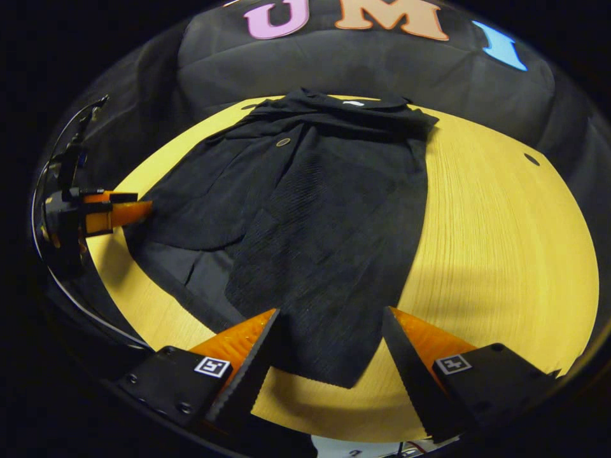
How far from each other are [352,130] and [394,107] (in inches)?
7.83

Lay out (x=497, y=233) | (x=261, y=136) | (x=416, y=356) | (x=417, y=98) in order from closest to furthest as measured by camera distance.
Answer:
1. (x=416, y=356)
2. (x=497, y=233)
3. (x=261, y=136)
4. (x=417, y=98)

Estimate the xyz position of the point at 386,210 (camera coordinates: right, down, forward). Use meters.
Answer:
(0.081, -0.023, 0.201)

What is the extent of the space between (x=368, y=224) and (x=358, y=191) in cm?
5.3

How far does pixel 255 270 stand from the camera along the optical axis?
0.17 metres

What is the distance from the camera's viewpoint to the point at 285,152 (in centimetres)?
26.8

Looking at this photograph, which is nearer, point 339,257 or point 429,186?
point 339,257

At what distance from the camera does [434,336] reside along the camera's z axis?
0.09m

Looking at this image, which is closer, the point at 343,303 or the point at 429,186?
the point at 343,303

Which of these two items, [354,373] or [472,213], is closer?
[354,373]

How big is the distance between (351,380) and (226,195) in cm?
24.3

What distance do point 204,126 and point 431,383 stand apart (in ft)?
2.26

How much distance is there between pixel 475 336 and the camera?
105 mm

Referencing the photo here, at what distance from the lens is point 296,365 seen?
11.7cm

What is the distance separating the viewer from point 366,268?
0.532 ft

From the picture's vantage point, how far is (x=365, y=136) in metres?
0.30

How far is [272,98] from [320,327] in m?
0.82

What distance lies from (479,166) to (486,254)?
218 millimetres

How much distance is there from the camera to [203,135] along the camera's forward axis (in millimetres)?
426

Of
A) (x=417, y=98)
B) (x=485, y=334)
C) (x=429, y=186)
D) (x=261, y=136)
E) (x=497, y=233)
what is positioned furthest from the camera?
(x=417, y=98)

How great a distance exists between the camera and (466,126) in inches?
15.17

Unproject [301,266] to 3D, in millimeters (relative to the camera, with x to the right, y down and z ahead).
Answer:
(-3, 35, 169)

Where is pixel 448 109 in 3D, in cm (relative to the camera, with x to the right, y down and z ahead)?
(44.0, -46.7, 45.7)
